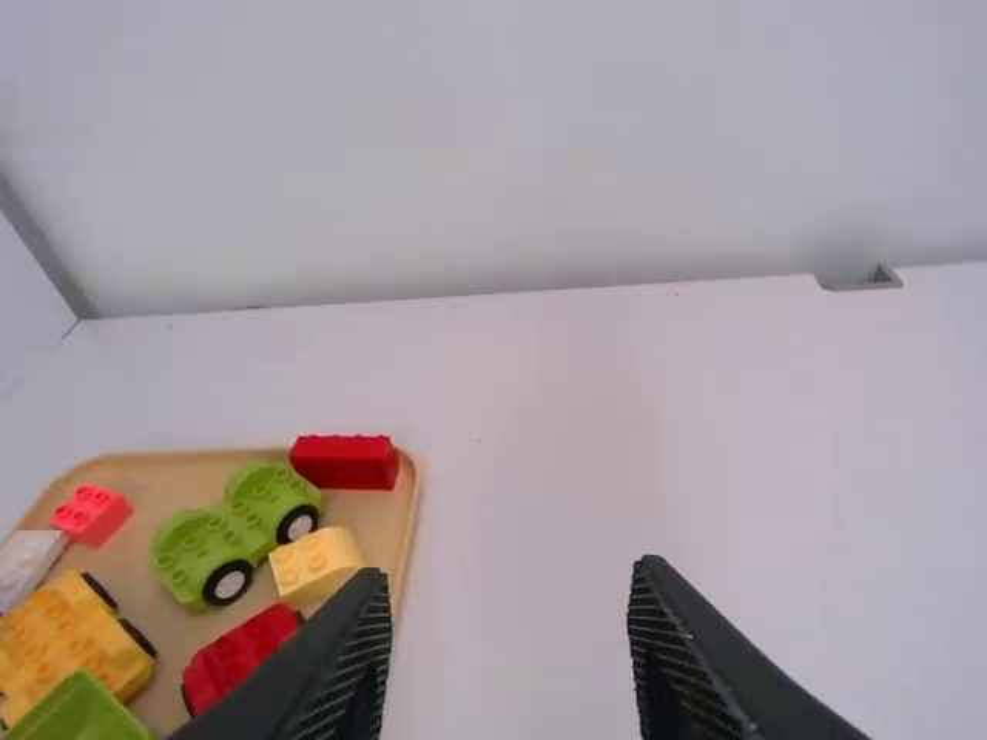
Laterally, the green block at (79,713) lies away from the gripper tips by 19.5 cm left.
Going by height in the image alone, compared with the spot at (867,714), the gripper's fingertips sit higher.
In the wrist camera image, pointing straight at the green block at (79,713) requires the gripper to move down.
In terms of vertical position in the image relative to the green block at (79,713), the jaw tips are further up.
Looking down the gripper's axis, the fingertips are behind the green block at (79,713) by 10.7 cm.
